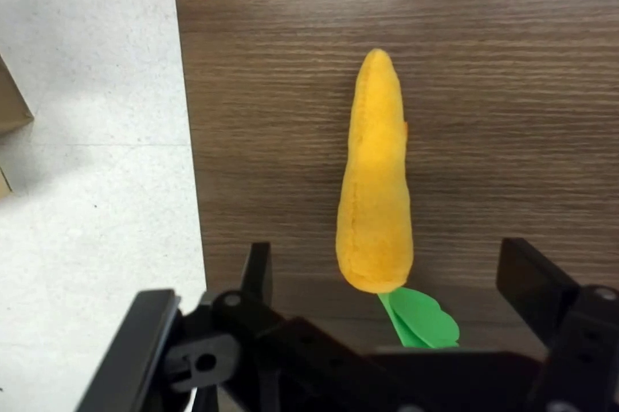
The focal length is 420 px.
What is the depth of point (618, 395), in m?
0.250
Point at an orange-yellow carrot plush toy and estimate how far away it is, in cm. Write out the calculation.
Location: (373, 213)
Edges: (374, 49), (374, 293)
Apparent size = 293 - 49 = 244 px
Real size: about 10.9 cm
Distance from the camera = focal length * real size / apparent size = 420 * 10.9 / 244 = 18.8 cm
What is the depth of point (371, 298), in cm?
25.4
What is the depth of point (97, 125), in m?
1.020
